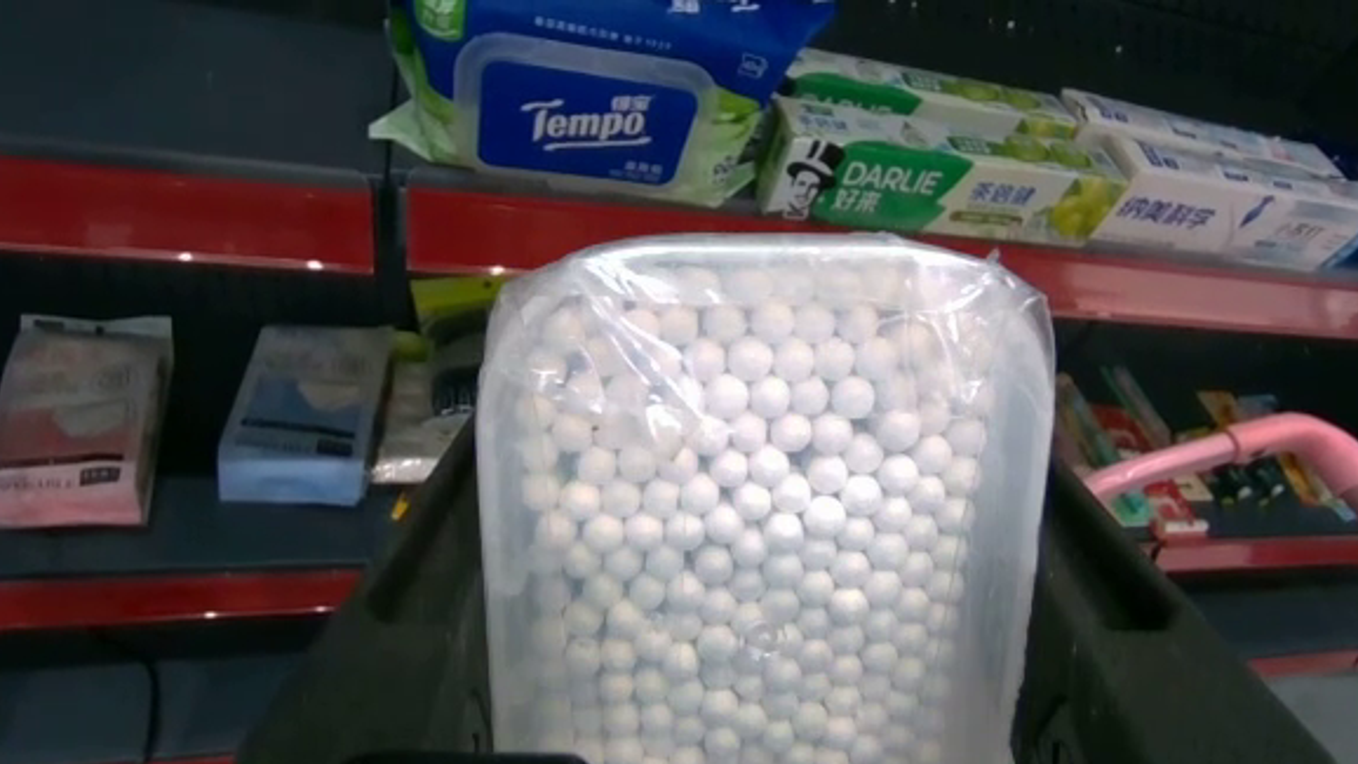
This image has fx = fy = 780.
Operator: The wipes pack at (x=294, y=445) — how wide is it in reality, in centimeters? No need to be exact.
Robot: My estimate is 12 cm.
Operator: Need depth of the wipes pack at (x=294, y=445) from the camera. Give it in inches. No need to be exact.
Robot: The depth is 27 in.
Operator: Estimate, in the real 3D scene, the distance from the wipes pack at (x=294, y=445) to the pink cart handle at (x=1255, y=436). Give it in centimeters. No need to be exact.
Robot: Around 75 cm, point to point.
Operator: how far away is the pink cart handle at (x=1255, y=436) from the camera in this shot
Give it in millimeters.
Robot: It's roughly 528 mm from the lens.
